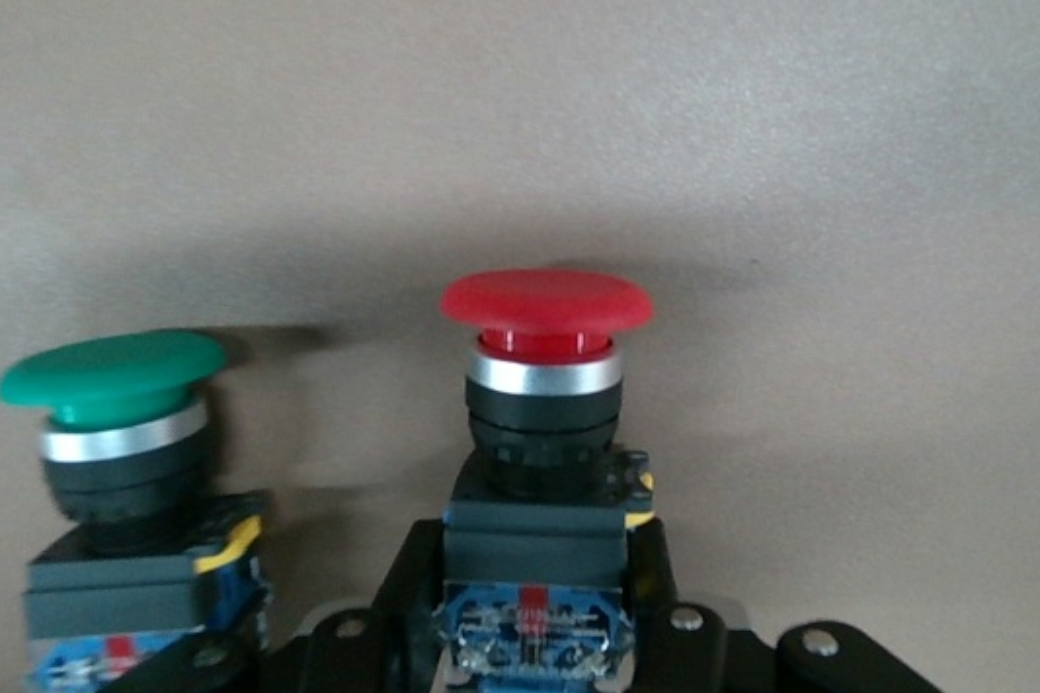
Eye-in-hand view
Give me a length estimate for the small red-capped push button at column 539, row 315. Tell me briefly.
About 1.5 inches.
Find the distance between the small red-capped push button at column 539, row 315 and the camera. Answer in a sentence.
The small red-capped push button at column 539, row 315 sits about 5.2 inches away.
